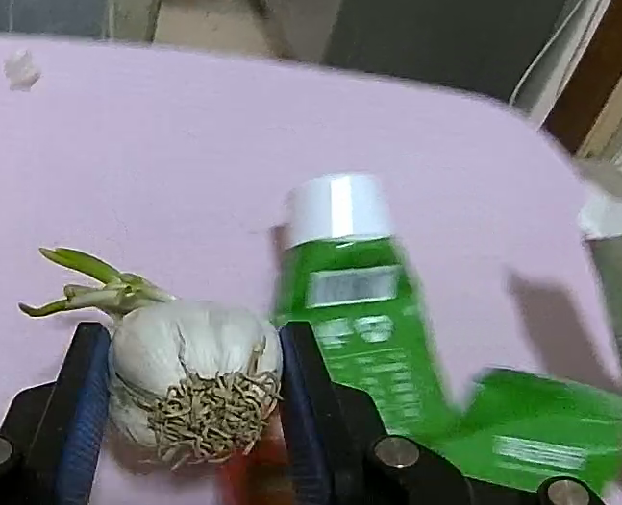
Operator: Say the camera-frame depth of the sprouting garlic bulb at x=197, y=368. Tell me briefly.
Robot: 10.5 centimeters or so.
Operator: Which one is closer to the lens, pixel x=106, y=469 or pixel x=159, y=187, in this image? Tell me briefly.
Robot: Pixel x=106, y=469 is closer.
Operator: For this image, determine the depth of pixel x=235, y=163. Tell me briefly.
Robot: 22.0 centimeters or so.
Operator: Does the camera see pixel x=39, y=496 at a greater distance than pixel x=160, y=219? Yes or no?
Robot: No
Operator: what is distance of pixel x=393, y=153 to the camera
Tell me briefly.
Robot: That's 25.9 centimeters.
